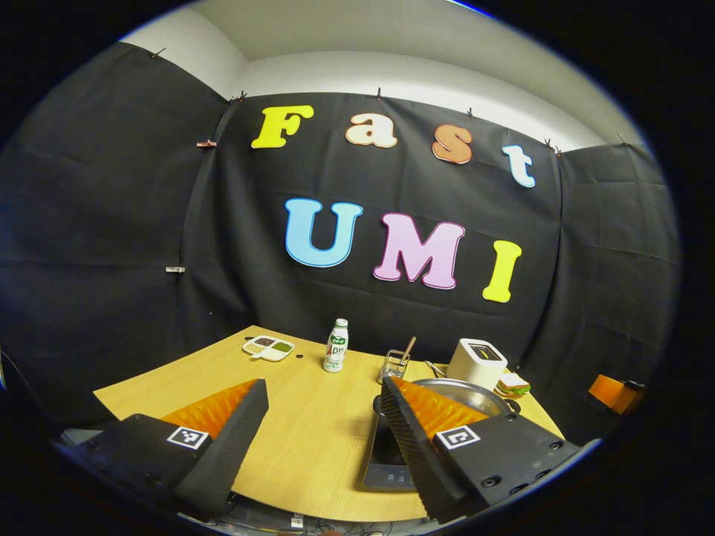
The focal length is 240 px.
Query: How far back from the lens is the point at (196,205)?
1) 96 centimeters 2) 161 centimeters
Result: 1
Query: How far back from the lens is the point at (173,241)?
1) 27 centimeters 2) 49 centimeters 3) 88 centimeters
Result: 3
Query: How far back from the lens is the point at (144,364)?
1) 18 centimeters 2) 68 centimeters 3) 35 centimeters
Result: 2
Query: How far back from the lens is the point at (208,281)?
1) 98 centimeters 2) 151 centimeters
Result: 1
Query: How far back from the lens is the point at (497,145)?
1) 187 centimeters 2) 93 centimeters
Result: 2
